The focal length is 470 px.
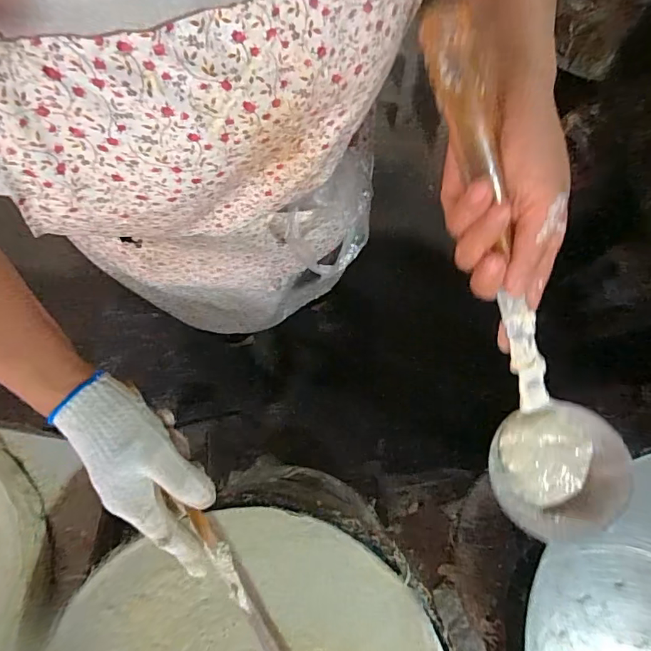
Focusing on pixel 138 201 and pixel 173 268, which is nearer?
pixel 138 201

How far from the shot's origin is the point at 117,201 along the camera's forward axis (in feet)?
0.856

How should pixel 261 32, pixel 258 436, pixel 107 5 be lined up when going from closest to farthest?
1. pixel 107 5
2. pixel 261 32
3. pixel 258 436

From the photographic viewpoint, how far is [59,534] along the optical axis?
597mm

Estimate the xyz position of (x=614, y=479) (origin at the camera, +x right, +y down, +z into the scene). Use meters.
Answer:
(0.211, 0.112, 0.339)

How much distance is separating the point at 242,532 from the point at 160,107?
14.91 inches

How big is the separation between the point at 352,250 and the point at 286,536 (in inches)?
11.02

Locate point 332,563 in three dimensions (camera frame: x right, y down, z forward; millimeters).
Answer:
(7, 224, 450)

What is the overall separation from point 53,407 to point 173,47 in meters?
0.280

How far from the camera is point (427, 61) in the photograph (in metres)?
0.255

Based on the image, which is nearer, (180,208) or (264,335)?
(180,208)

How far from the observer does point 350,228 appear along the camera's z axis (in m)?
0.378

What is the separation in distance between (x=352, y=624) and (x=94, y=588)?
9.64 inches

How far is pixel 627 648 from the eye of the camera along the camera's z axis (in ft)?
1.396

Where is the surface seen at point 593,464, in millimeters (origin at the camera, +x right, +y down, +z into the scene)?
(202, 105, 350)

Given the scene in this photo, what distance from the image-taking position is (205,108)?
223 mm

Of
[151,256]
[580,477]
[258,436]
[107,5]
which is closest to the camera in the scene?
[107,5]

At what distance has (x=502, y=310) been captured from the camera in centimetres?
32.1

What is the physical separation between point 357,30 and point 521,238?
0.491 ft

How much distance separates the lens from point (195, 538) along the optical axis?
1.311 feet

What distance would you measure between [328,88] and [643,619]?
1.706 ft

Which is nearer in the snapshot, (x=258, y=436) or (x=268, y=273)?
(x=268, y=273)

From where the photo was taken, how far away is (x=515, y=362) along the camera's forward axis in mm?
339
